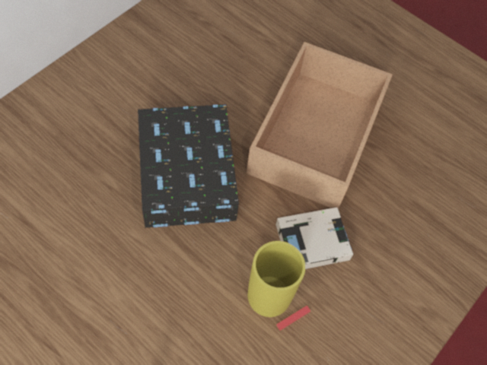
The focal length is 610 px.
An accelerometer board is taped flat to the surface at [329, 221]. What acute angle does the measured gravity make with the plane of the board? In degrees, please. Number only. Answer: 90
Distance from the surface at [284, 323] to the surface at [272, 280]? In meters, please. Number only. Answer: 0.076
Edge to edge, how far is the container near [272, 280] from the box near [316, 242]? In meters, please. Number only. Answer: 0.018
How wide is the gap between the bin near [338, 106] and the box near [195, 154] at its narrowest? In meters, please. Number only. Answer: 0.029
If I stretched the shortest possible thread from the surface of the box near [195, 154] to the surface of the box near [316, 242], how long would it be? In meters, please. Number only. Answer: 0.071
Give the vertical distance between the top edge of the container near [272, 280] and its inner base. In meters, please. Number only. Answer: 0.137
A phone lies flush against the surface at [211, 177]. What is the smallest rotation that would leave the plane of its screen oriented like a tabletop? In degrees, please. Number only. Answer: 0
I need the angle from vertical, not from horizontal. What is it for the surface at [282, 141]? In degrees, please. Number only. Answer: 90
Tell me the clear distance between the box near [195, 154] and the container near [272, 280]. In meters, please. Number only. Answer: 0.110
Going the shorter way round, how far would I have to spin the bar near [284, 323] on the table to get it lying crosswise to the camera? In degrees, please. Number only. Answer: 32
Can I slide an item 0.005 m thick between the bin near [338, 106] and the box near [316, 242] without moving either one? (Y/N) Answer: Y
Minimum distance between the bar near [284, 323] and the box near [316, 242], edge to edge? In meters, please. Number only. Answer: 0.065
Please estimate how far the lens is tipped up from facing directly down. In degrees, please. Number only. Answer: 29
